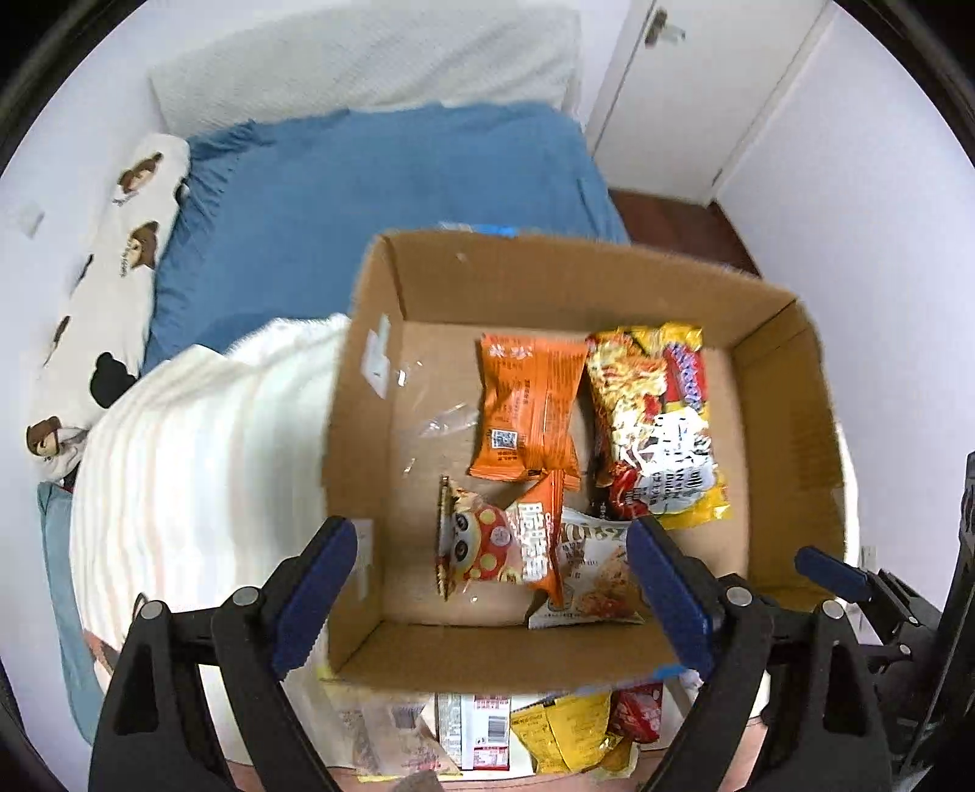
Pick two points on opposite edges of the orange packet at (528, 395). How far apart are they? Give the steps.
Real size ≈ 10.1 cm
Opposite edges: (523, 482), (533, 336)
Apparent size = √((533 − 523)² + (482 − 336)²) = 146 px
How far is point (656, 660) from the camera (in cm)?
14.9
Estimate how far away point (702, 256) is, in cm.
143.9
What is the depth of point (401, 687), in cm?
13.1
